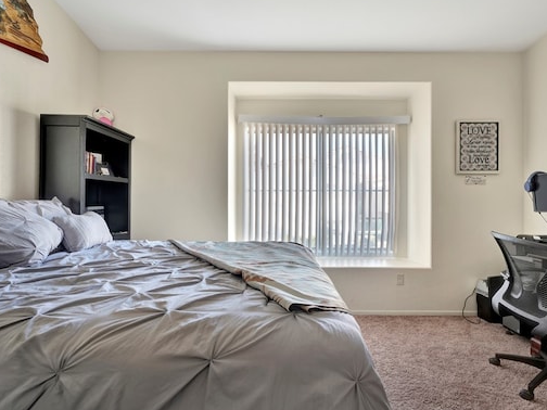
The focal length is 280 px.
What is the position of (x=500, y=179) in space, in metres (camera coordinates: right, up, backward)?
(2.39, 0.27, -2.96)

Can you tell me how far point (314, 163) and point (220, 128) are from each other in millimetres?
1184

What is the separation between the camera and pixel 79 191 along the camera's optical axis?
2174 millimetres

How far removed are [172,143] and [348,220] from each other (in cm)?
222

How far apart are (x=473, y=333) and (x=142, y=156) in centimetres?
360

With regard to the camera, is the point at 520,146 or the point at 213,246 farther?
the point at 520,146

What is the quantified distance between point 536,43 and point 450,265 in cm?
234

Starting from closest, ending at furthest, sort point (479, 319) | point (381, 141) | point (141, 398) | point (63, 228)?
point (141, 398)
point (63, 228)
point (479, 319)
point (381, 141)

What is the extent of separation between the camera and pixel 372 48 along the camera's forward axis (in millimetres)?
2885

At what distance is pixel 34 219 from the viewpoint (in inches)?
60.8

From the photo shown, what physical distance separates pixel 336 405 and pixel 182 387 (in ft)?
1.29

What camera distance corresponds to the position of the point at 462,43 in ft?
9.17

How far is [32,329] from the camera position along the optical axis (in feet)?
2.64

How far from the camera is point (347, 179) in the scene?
136 inches

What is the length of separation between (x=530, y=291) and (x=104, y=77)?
4.09 metres

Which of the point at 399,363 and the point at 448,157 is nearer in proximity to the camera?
the point at 399,363

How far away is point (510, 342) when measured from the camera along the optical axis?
2362mm

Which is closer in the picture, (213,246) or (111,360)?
(111,360)

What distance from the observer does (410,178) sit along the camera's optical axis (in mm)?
3419

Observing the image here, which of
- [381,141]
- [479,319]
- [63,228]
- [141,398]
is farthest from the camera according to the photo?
[381,141]

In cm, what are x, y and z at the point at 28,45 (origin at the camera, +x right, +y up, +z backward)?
(-177, 116, -203)

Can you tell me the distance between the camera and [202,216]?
10.0ft

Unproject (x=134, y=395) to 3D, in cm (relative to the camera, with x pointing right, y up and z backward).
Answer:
(-35, -47, -72)
